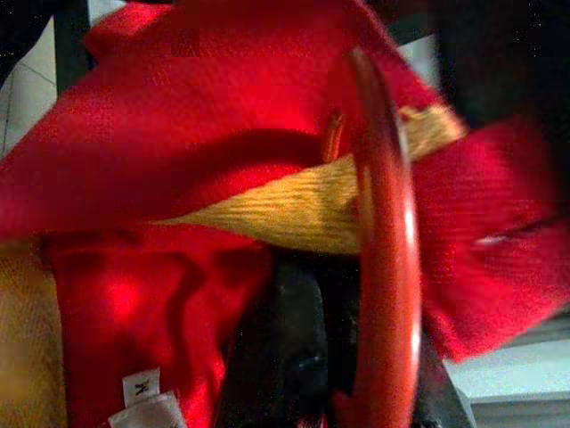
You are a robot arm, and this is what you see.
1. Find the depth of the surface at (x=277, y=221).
6.8 cm
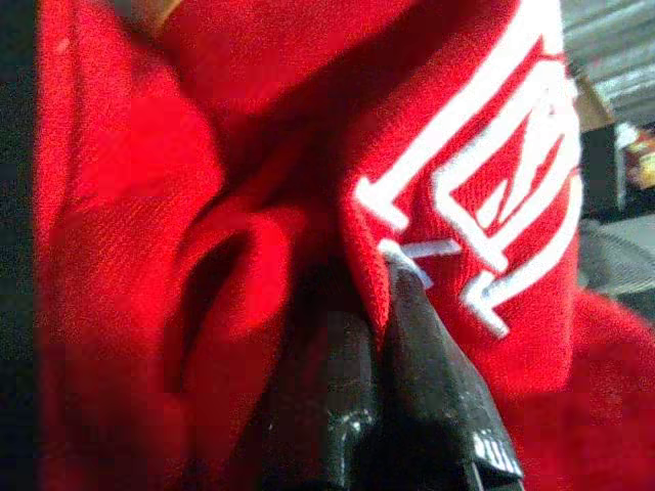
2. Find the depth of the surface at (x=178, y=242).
7.5 cm
